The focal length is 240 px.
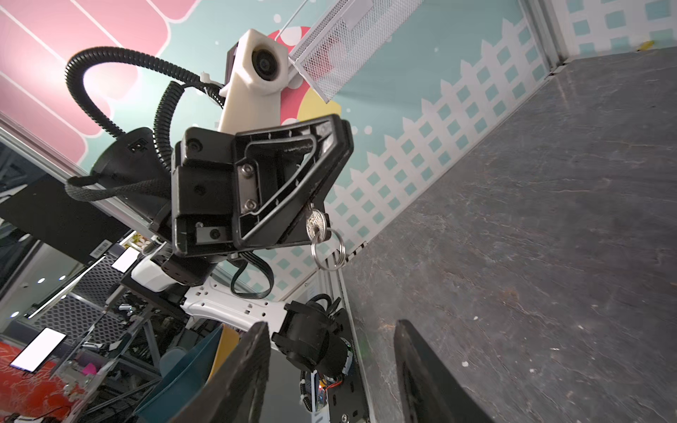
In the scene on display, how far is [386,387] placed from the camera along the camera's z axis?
364mm

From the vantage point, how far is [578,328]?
26.1 cm

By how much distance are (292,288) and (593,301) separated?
0.668 metres

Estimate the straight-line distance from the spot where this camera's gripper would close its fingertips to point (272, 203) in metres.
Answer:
0.066

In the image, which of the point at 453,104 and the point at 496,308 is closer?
the point at 496,308

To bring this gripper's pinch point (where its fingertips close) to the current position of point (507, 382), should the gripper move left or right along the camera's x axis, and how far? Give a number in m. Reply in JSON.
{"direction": "right", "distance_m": 0.203}

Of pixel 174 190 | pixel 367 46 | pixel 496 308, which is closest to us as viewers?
pixel 174 190

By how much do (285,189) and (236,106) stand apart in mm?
87

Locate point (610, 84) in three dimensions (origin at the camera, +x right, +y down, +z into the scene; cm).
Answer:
(49.5, -19.7, 42.1)

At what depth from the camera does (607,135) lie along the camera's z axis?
369 millimetres

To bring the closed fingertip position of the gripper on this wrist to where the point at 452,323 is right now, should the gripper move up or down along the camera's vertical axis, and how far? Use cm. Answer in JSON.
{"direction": "down", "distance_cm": 12.0}

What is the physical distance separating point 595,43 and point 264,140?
768mm

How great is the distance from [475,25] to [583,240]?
500 mm

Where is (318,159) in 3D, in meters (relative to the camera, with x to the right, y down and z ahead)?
(-0.007, -0.019, 0.110)

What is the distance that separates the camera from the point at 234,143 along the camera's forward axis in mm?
145

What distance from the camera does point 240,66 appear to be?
15.9 cm

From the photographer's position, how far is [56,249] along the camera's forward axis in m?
0.622

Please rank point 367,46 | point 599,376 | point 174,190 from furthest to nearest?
point 367,46, point 599,376, point 174,190

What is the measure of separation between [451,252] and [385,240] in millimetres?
176

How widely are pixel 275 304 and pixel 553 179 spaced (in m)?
0.506

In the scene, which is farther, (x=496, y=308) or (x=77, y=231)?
(x=77, y=231)

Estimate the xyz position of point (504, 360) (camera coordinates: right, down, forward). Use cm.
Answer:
(20.9, 18.0, 28.8)

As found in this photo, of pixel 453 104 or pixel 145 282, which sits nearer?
pixel 145 282

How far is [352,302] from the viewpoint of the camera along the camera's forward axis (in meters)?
0.535

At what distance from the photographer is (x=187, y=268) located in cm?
23.4

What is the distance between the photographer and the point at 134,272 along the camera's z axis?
36.0 cm

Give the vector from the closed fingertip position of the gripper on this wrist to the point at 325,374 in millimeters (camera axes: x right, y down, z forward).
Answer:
(-11, 218, 300)
